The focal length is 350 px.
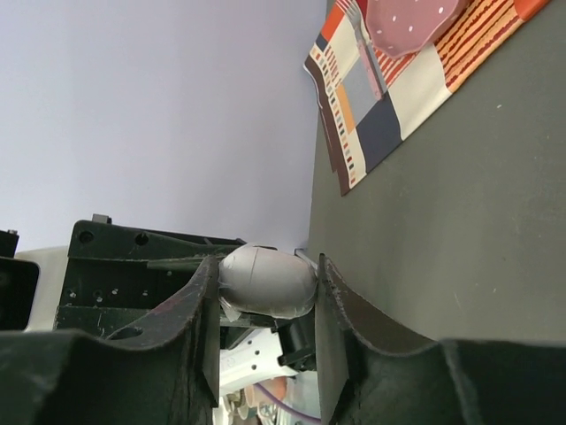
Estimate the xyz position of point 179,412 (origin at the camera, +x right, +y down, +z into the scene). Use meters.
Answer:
(-0.020, 0.038, 0.067)

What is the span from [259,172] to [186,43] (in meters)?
0.284

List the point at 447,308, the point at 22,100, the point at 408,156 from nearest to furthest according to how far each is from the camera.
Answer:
1. the point at 447,308
2. the point at 408,156
3. the point at 22,100

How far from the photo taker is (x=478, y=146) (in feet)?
1.202

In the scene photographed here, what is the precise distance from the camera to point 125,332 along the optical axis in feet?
0.236

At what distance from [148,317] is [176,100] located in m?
0.652

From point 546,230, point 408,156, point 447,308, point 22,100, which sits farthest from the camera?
point 22,100

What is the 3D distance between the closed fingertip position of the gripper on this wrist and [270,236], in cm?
64.4

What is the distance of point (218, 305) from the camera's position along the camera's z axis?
3.87 inches

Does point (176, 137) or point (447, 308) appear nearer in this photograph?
point (447, 308)

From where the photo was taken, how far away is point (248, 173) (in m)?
0.743

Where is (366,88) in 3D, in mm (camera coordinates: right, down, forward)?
(133, -201, 550)

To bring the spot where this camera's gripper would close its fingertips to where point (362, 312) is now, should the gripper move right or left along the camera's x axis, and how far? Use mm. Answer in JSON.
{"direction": "right", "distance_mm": 24}

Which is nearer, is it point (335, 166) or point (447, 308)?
point (447, 308)

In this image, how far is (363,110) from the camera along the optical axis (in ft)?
1.842

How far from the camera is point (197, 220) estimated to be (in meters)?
0.724

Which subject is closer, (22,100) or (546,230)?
(546,230)

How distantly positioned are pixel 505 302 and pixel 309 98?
0.562m

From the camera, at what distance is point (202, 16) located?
0.648 m

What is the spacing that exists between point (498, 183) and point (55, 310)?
1.281 ft

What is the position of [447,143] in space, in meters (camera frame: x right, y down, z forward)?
(0.194, -0.084, 0.404)

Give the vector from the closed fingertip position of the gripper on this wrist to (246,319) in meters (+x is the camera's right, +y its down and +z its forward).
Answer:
(-0.013, 0.027, 0.007)

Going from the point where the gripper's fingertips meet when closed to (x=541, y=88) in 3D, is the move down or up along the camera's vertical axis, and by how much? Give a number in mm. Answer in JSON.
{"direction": "up", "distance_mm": 134}

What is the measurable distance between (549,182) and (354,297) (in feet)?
0.986

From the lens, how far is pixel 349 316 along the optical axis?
0.084 metres

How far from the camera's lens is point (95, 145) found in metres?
0.627

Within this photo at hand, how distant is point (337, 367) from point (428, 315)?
0.402 meters
